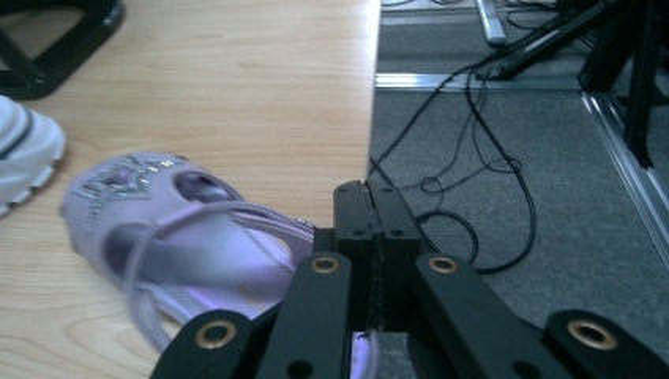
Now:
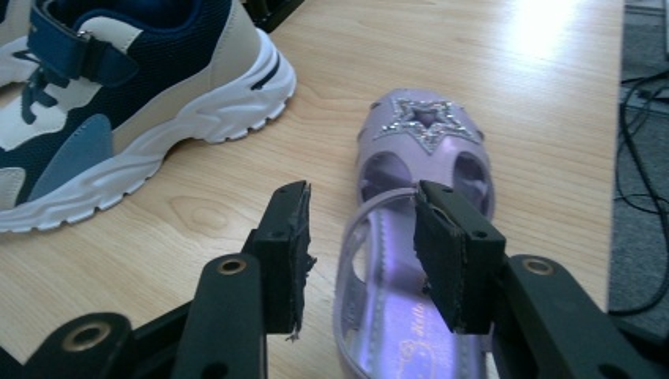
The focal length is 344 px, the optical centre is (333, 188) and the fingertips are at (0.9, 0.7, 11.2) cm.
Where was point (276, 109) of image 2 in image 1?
[41, 176]
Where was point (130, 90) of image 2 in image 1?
out of view
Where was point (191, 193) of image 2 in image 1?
out of view
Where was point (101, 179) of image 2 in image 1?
out of view
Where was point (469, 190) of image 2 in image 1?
[210, 197]
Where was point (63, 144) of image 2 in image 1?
out of view
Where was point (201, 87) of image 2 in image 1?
out of view
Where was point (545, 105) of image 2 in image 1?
[312, 109]
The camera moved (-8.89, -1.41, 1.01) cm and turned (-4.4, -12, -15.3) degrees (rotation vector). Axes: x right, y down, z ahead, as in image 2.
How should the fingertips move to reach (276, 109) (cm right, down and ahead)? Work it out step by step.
Match in image 1: (41, 176)
Lens distortion: small
With the camera's turn undone = (41, 176) rotated by (4.4, 12, 15.3) degrees = (159, 94)
Disparity in x = 159 − 276 = -117 px
Pixels from centre = 159 − 333 = -174 px
Depth = (focal length × move right − pixels from centre × move ahead) / disparity = (344 × (-8.89) − (-174) × 1.01) / (-117) = (-3058.16 − (-175.74)) / (-117) = -2882.42 / (-117) = 24.6 cm
Right of the camera = (x − centre x) × depth / focal length = (276 − 333) × 24.6 / 344 = -4.1 cm
Down from the camera = (y − centre y) × depth / focal length = (109 − 188) × 24.6 / 344 = -5.6 cm
From the fingertips = (right, down, depth) − fingertips = (-4.1, -5.6, 24.6) − (0.9, 0.7, 11.2) = (-5.0, -6.3, 13.4) cm
Is that point where the fingertips would close? no
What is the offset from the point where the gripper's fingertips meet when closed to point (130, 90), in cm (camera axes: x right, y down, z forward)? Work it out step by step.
Match in image 1: out of view, so can't triangulate
Estimated depth ≈ 18.6 cm
Right of the camera = (x − centre x) × depth / focal length = (130 − 333) × 18.6 / 344 = -11.0 cm
Down from the camera = (y − centre y) × depth / focal length = (90 − 188) × 18.6 / 344 = -5.3 cm
From the fingertips = (right, down, depth) − fingertips = (-11.0, -5.3, 18.6) − (0.9, 0.7, 11.2) = (-11.9, -6.0, 7.4) cm
Is that point where the fingertips would close? no
